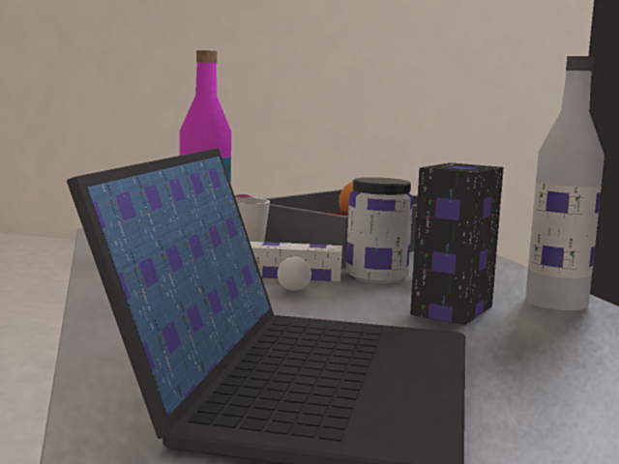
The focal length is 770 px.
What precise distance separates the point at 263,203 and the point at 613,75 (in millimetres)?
787

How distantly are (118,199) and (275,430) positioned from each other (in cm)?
20.1

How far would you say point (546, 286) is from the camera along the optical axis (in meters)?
0.937

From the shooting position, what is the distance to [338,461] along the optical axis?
0.513 m

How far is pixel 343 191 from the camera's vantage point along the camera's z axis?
1.240 meters

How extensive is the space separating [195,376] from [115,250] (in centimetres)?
12.8

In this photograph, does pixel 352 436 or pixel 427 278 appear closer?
pixel 352 436

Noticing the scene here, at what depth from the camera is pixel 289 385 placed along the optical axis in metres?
0.631

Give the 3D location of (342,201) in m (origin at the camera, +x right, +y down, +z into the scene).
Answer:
(0.053, -0.049, 1.237)

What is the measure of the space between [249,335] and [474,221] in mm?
278

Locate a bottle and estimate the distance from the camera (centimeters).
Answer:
[567,200], 91.2 centimeters

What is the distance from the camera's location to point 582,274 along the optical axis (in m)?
0.930

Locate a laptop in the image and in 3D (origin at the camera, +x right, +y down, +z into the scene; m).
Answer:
[249, 354], at (-0.055, 0.111, 0.701)

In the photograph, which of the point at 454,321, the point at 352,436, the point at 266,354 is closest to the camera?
the point at 352,436

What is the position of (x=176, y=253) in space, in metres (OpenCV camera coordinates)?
(-0.109, 0.018, 0.633)

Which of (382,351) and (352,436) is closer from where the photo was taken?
(352,436)

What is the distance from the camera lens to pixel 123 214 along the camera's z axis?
1.851ft

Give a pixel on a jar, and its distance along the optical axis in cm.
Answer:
(379, 230), 101.4 cm

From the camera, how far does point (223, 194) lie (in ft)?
2.571

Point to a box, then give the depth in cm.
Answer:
[456,241], 84.9 cm

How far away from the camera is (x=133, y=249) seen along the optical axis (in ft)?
1.851
